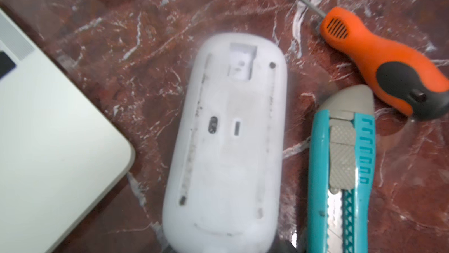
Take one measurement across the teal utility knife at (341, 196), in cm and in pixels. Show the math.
Actual size ≈ 3.0 cm
Edge pixels: (308, 195), (369, 198)
Size in pixels = √((369 − 308)² + (198 − 195)²) = 61 px
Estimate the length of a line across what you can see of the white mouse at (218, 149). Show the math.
Actual size ≈ 5.2 cm
Edge pixels: (175, 144), (282, 158)
Size in pixels = √((282 − 175)² + (158 − 144)²) = 108 px
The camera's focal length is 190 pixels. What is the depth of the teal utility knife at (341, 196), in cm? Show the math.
Depth = focal length × actual size ÷ size in pixels = 190 × 3.0 ÷ 61 = 9.3 cm
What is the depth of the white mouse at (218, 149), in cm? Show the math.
Depth = focal length × actual size ÷ size in pixels = 190 × 5.2 ÷ 108 = 9.1 cm
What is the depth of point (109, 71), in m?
0.12
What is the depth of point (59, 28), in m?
0.13
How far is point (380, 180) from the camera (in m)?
0.11
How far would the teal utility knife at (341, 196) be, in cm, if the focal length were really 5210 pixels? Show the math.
Depth = focal length × actual size ÷ size in pixels = 5210 × 3.0 ÷ 61 = 256.2 cm
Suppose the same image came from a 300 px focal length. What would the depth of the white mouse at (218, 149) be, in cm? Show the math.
Depth = focal length × actual size ÷ size in pixels = 300 × 5.2 ÷ 108 = 14.4 cm
